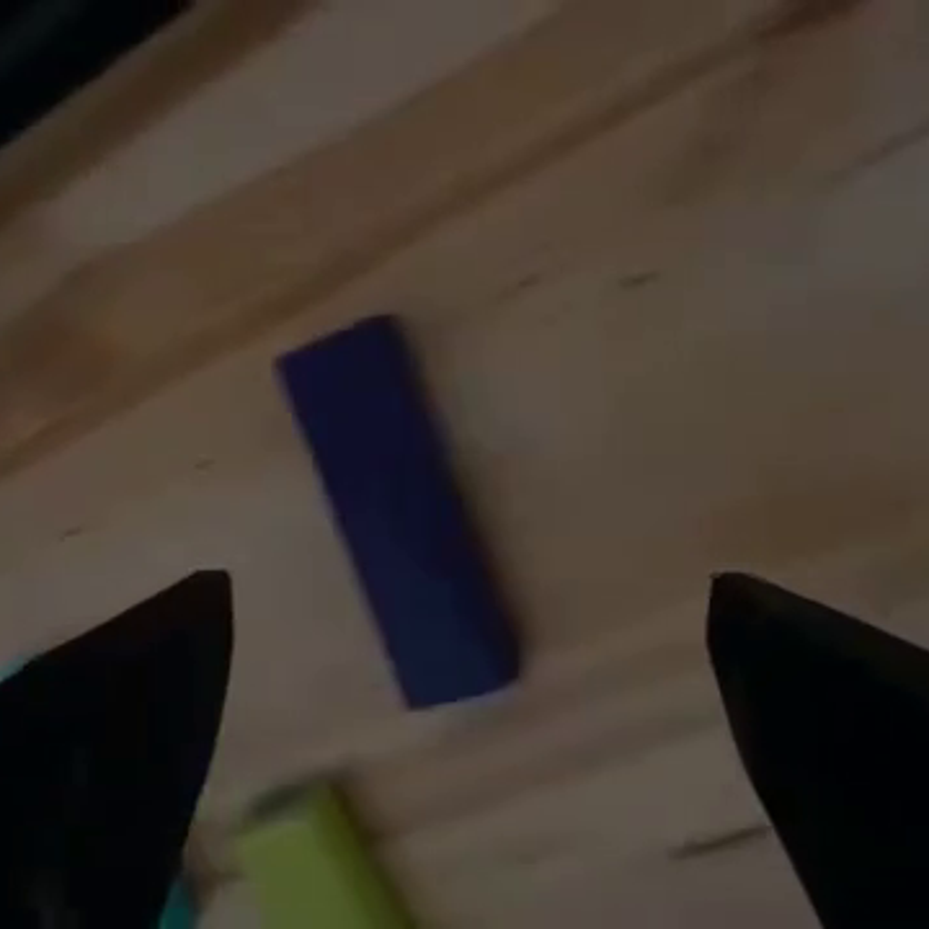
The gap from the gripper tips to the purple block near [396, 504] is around 0.048 metres.
